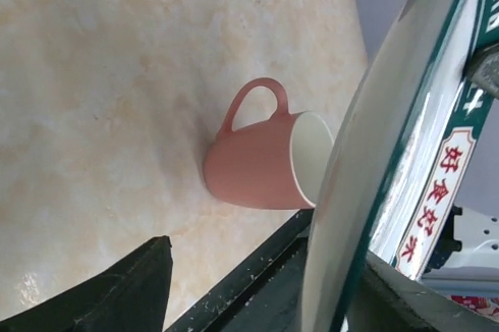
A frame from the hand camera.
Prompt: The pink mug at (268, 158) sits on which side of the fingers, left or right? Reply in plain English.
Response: In this image, the pink mug at (268, 158) sits on the gripper's right.

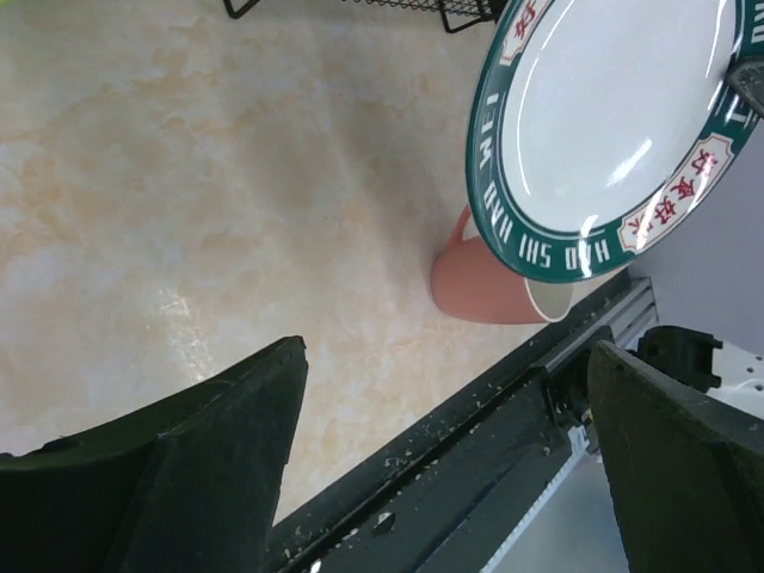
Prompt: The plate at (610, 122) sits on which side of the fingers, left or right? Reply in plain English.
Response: In this image, the plate at (610, 122) sits on the gripper's right.

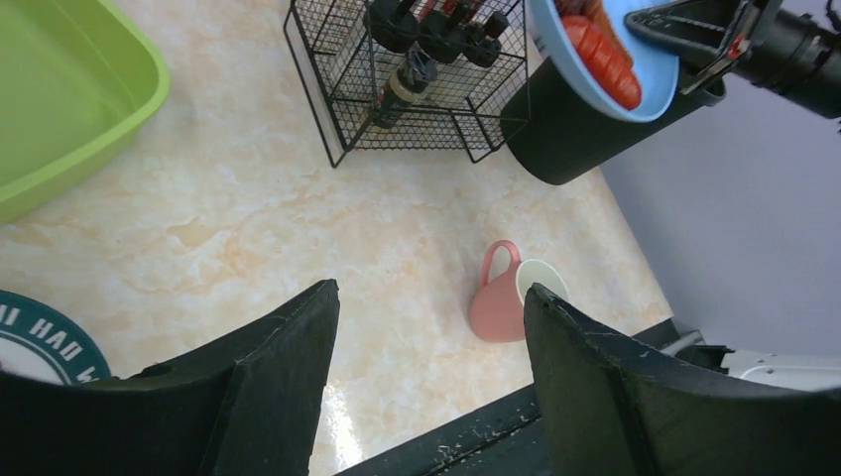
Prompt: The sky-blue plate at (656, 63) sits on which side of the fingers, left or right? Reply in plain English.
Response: In this image, the sky-blue plate at (656, 63) sits on the gripper's right.

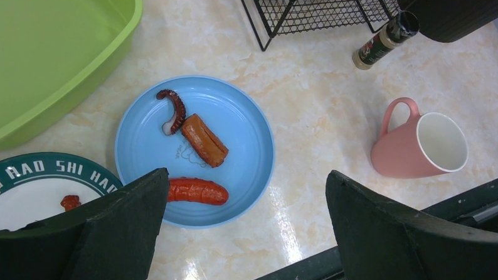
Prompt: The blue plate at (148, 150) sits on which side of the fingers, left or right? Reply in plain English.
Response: In this image, the blue plate at (148, 150) sits on the gripper's left.

